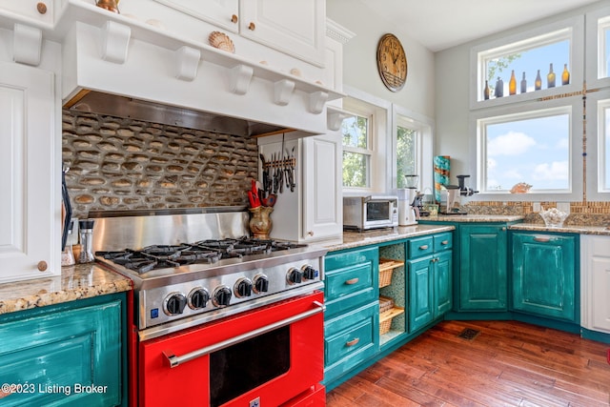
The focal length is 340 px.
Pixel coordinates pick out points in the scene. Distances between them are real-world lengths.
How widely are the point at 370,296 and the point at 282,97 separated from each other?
4.53 feet

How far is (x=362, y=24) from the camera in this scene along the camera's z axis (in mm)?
3240

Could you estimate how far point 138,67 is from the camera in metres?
1.33

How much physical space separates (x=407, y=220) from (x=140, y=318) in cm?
266

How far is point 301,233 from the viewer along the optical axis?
2.12 m

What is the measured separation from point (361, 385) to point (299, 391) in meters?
0.69

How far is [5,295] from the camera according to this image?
1015mm

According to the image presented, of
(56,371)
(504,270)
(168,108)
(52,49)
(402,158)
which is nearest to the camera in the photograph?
(56,371)

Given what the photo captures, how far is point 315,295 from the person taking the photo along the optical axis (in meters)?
1.78

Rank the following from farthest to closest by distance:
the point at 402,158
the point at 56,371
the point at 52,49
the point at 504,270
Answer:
1. the point at 402,158
2. the point at 504,270
3. the point at 52,49
4. the point at 56,371

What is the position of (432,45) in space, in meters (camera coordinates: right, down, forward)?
(1.53, -1.91, 4.15)

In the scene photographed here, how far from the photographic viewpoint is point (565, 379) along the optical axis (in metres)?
2.21

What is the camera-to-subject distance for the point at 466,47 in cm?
411

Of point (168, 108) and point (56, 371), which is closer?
point (56, 371)

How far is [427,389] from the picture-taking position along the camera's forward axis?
212cm

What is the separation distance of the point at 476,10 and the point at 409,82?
898 mm

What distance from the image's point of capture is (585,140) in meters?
3.35

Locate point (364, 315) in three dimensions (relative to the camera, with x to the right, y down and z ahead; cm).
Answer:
(39, 73, 224)

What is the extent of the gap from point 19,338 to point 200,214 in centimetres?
108

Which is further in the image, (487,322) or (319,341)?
(487,322)

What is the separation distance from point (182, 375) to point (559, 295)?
319cm

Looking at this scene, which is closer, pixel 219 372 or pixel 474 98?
pixel 219 372

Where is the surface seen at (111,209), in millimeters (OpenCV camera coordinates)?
(-945, 28, 1677)
